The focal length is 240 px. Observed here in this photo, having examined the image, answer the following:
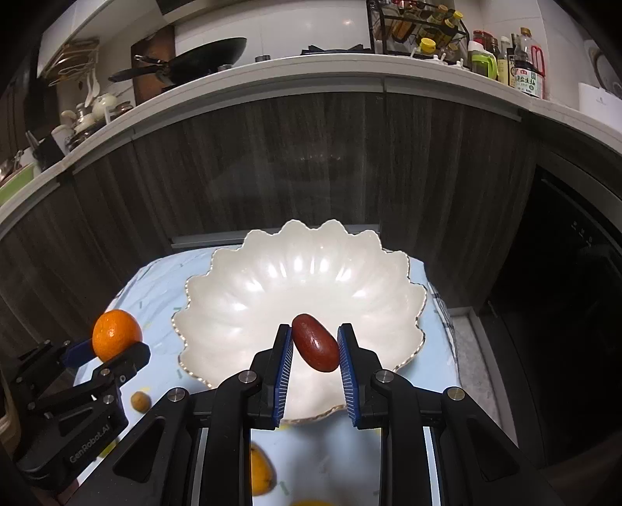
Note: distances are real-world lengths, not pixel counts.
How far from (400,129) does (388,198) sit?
0.161 meters

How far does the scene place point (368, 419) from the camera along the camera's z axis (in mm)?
60

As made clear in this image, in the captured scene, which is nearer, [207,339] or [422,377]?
[422,377]

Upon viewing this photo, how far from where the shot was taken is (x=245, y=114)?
1.298 feet

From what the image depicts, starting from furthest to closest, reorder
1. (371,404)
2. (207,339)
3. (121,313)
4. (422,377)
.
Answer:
(207,339) → (422,377) → (121,313) → (371,404)

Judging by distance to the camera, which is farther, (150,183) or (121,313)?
(150,183)

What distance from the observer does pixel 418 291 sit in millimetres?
241

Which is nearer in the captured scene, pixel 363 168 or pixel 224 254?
pixel 224 254

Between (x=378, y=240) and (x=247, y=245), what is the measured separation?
0.616 ft

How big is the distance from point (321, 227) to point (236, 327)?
18.8 cm

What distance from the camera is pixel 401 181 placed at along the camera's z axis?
47.6cm

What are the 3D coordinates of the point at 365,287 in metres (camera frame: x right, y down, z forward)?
(0.069, 0.026, 0.318)

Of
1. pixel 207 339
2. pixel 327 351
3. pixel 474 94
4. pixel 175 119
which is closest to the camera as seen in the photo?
pixel 327 351

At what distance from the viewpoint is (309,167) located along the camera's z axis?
1.550ft

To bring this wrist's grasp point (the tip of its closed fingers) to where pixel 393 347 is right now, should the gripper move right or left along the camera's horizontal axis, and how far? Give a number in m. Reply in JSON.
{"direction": "right", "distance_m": 0.082}

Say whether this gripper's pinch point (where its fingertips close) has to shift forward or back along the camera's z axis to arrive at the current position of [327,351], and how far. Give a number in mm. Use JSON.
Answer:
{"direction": "back", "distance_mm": 26}

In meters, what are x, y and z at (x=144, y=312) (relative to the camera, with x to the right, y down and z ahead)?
(-0.288, 0.075, 0.329)

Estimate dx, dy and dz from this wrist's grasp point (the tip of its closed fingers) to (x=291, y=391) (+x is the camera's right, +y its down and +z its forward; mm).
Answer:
(-25, 93, 98)

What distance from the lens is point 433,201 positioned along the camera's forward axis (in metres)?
0.498

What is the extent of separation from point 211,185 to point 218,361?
1.364ft

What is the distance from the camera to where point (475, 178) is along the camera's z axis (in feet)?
1.452

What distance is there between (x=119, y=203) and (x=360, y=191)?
681 millimetres

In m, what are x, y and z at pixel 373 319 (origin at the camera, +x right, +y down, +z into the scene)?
(0.073, 0.063, 0.286)

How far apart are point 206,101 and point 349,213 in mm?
410

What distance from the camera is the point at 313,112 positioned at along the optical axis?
1.290ft

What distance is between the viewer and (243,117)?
39.9cm

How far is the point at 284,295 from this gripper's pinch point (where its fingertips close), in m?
0.216
